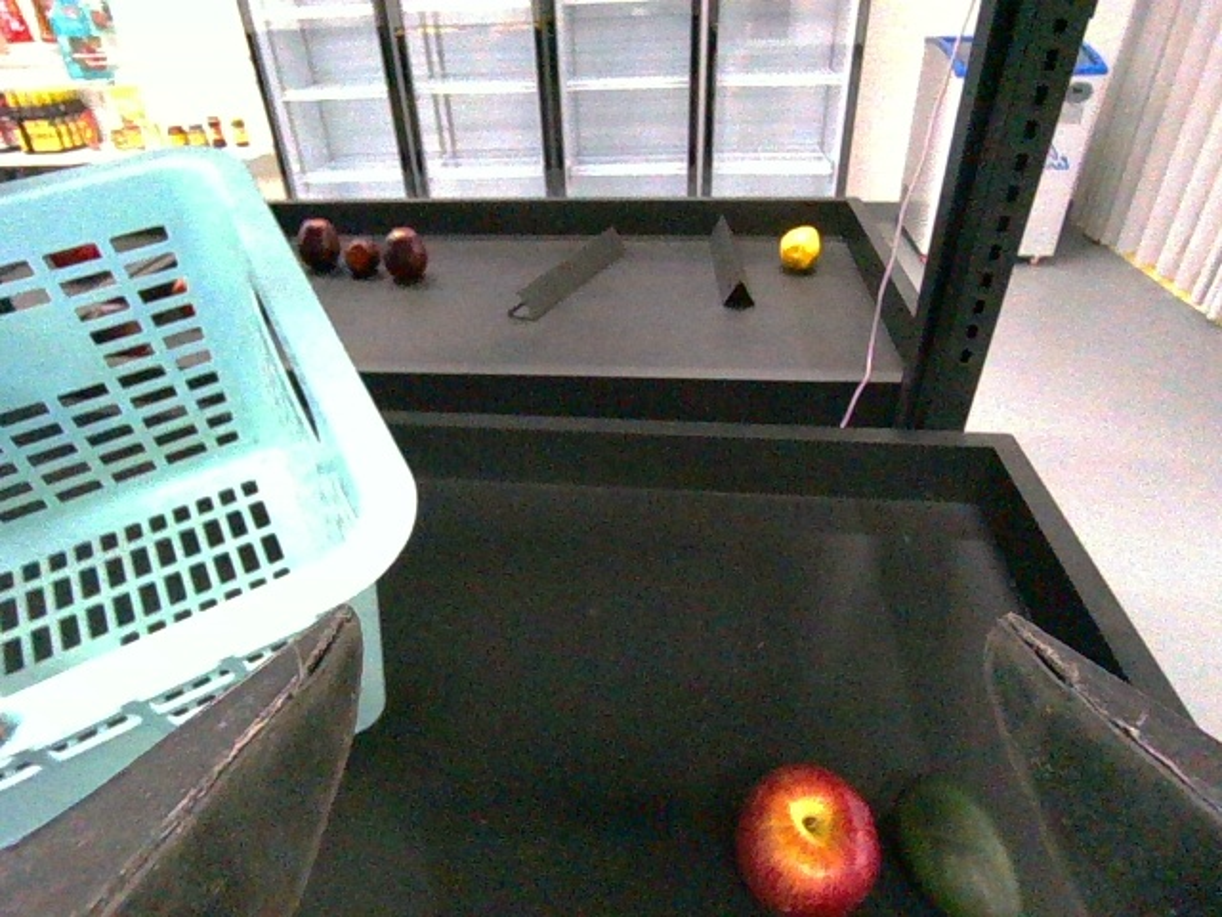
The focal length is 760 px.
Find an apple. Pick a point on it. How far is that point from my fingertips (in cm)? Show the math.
Where the fingertips would meet: pixel (671, 638), depth ≈ 10.0 cm
Apple: pixel (806, 841), depth ≈ 42.1 cm
Ahead = object depth − fingertip depth = 42.1 − 10.0 = 32.1 cm
Right of the fingertips ≈ 10.1 cm
Down from the fingertips ≈ 18.6 cm
Distance = √(ahead² + right² + down²) = √(32.1² + 10.1² + 18.6²) = 38.4 cm
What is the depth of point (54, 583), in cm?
43.2
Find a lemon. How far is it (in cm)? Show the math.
Position in the image: (799, 245)
Edges: (800, 226), (800, 274)
Span in the image = 274 − 226 = 48 px
True span ≈ 8.0 cm
Distance from the camera = focal length × true span / span in the image = 760 × 8.0 / 48 = 126.7 cm
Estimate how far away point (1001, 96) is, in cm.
58.8
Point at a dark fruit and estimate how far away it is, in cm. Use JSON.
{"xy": [955, 856], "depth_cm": 42.6}
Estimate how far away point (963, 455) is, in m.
0.74
